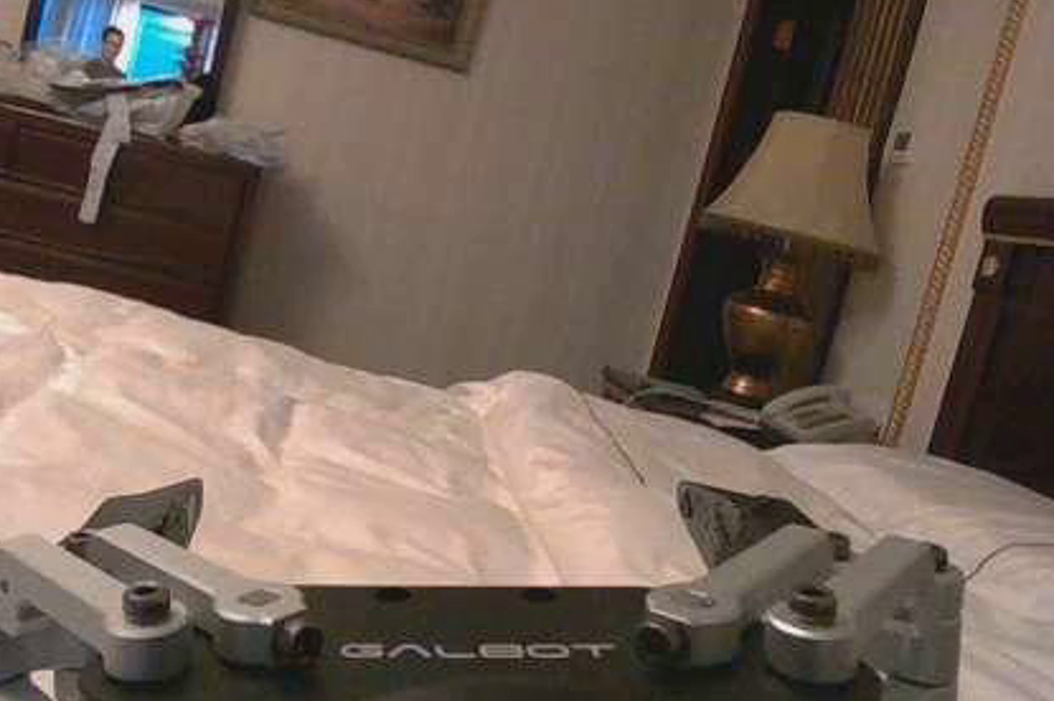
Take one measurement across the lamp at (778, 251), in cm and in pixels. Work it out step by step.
Actual size ≈ 58.0 cm
Edge pixels: (725, 324), (869, 130)
Apparent size = √((869 − 725)² + (324 − 130)²) = 242 px
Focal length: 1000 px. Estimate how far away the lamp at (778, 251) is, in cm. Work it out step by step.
Depth = focal length × actual size / apparent size = 1000 × 58.0 / 242 = 239.7 cm
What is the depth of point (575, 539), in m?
0.949
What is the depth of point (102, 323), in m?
1.543
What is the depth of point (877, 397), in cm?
236.4
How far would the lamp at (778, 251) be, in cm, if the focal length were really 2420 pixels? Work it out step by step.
Depth = focal length × actual size / apparent size = 2420 × 58.0 / 242 = 580.0 cm
